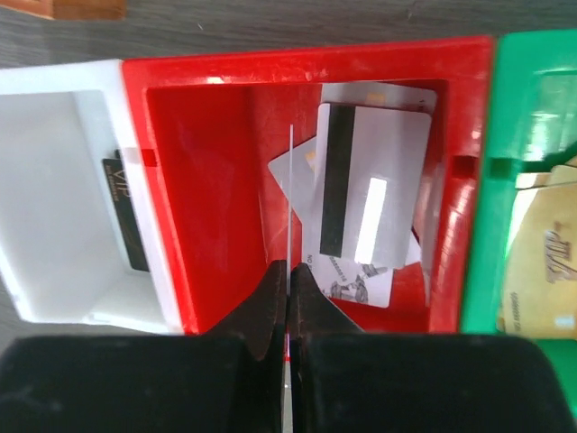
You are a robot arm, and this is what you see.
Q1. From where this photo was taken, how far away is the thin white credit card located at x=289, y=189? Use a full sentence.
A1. The thin white credit card located at x=289, y=189 sits 219 mm from the camera.

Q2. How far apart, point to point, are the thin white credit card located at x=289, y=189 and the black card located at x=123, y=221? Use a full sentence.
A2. Going straight from the thin white credit card located at x=289, y=189 to the black card located at x=123, y=221 covers 125 mm.

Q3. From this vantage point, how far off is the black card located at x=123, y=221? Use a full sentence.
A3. Seen from the camera, the black card located at x=123, y=221 lies at a depth of 269 mm.

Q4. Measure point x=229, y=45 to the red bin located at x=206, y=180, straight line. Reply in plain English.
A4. Straight-line distance, point x=229, y=45 to the red bin located at x=206, y=180: 76 mm.

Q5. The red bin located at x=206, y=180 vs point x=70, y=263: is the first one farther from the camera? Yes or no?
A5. no

